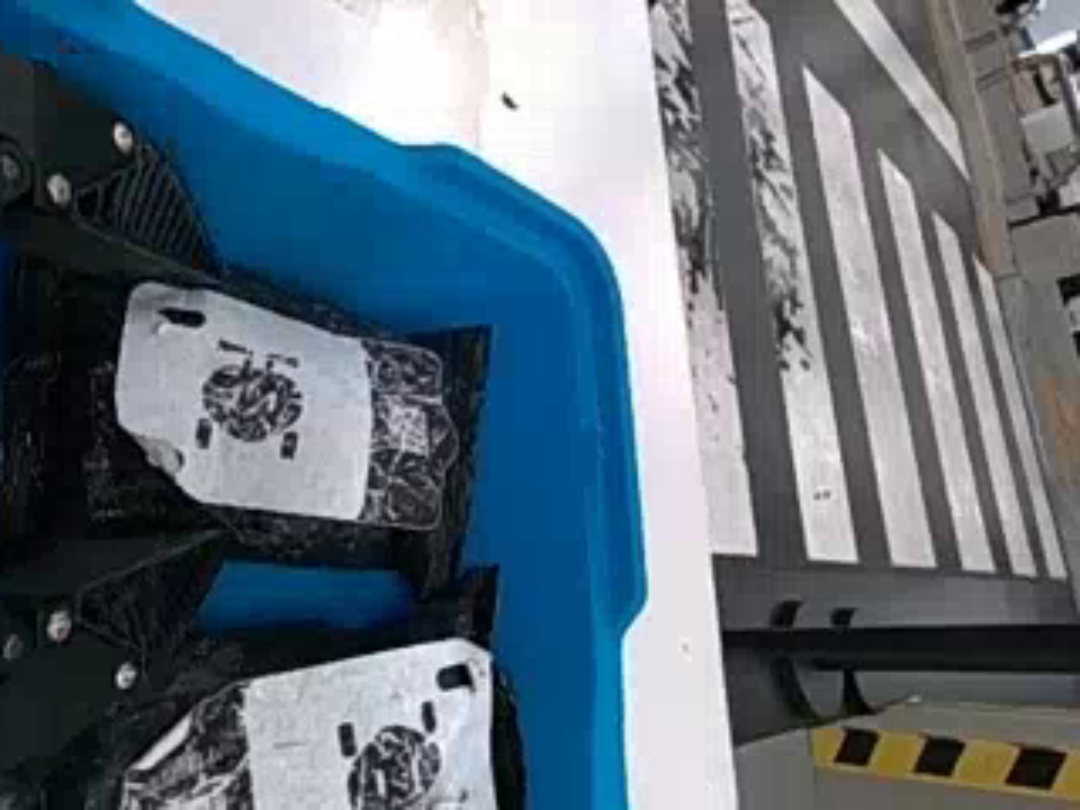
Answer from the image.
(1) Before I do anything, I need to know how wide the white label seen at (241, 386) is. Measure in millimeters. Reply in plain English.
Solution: A gripper closing on the white label seen at (241, 386) needs an opening of about 66 mm.
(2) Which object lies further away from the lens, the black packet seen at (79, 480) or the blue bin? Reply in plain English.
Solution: Checking the black packet seen at (79, 480) against the blue bin, the farther from the camera turns out to be the blue bin.
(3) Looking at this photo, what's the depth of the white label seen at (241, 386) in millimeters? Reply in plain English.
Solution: The z-distance from the camera to the white label seen at (241, 386) is 181 mm.
